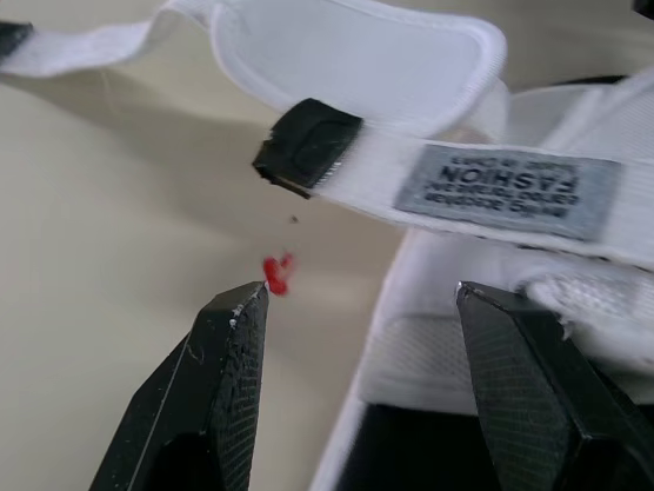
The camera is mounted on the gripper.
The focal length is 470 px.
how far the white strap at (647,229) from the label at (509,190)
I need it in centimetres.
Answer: 2.2 cm.
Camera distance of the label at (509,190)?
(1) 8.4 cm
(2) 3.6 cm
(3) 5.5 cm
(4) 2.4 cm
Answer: 1
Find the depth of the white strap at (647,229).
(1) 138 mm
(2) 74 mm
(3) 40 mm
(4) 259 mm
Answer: 2
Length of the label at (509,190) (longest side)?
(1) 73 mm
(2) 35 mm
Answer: 2
